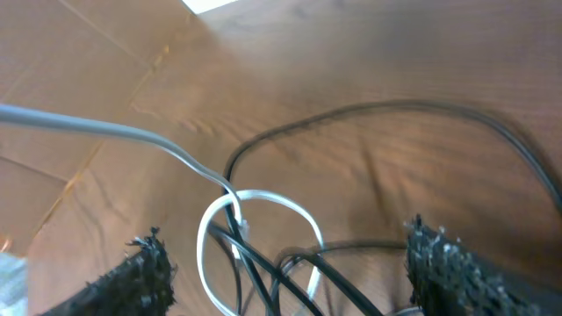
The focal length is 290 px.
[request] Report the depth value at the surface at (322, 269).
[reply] 0.213 meters
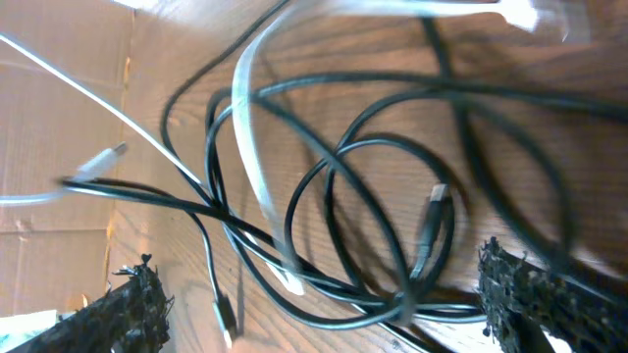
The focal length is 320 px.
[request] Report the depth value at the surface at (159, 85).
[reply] 0.563 meters
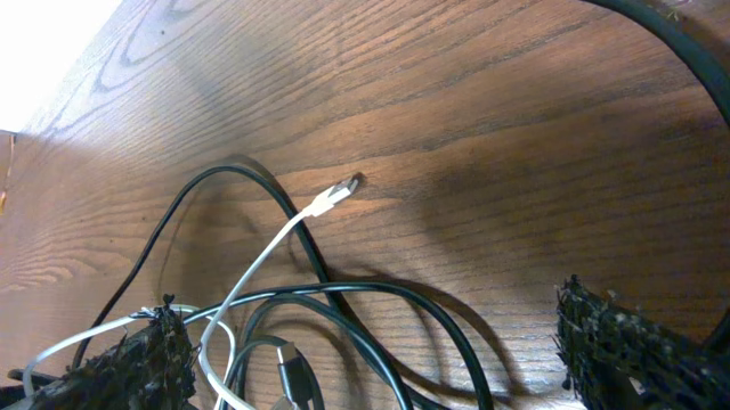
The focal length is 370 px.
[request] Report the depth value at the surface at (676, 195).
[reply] 0.107 meters
